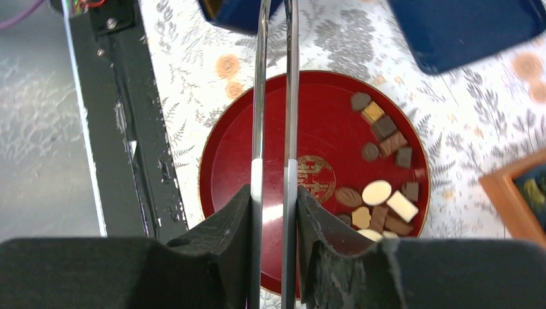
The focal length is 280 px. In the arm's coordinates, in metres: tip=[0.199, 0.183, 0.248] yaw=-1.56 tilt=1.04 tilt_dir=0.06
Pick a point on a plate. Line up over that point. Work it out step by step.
Plate: pixel (231, 154)
Going straight down, the gripper lands at: (291, 199)
Offset right in the image: about -0.085 m
Offset up in the image: about 0.064 m
Image right, in the arm's axes = (cos(yaw), sin(yaw)) = (cos(-1.56), sin(-1.56)) = (0.011, -1.000)
Image up, in the arm's axes = (-sin(yaw), cos(yaw)) = (1.000, 0.011)
Move = offset right * image right + offset up * image up = -0.085 * (0.011, -1.000) + 0.064 * (1.000, 0.011) = (0.063, 0.086) m
New position = tip + move = (0.199, 0.183) + (0.063, 0.086) = (0.262, 0.269) m
Distance to move = sqrt(0.063^2 + 0.086^2) = 0.107 m
Lined up to begin with (within 0.02 m)? 0.107 >= 0.02, so no
